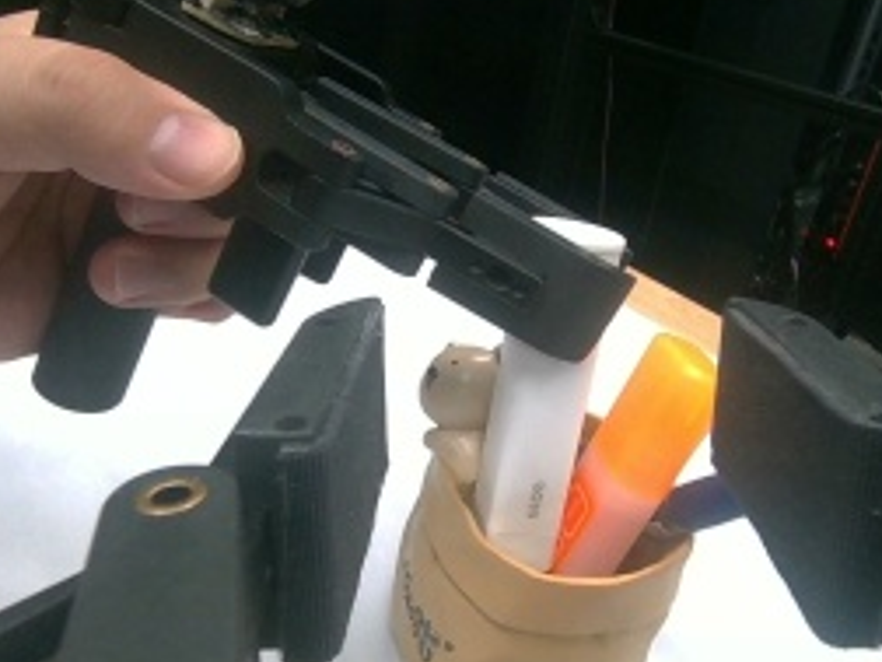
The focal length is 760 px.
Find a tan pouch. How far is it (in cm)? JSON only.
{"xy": [519, 642], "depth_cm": 18.4}
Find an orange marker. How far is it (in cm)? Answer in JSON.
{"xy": [645, 439], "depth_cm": 18.7}
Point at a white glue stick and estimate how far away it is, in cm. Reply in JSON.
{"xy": [537, 415], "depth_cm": 18.0}
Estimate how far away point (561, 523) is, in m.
0.198
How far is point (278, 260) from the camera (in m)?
0.165
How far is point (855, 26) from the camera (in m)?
1.979
